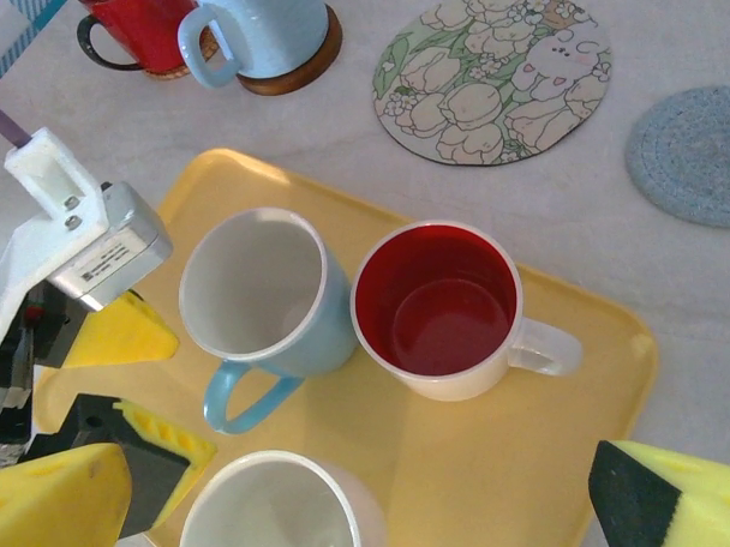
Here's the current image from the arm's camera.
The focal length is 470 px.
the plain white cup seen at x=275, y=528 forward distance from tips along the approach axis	4.1 in
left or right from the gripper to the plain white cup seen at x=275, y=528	left
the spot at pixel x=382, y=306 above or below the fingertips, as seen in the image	above
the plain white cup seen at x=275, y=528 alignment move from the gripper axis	left: 1.7 in, down: 6.2 in
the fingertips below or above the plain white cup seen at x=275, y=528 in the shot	above
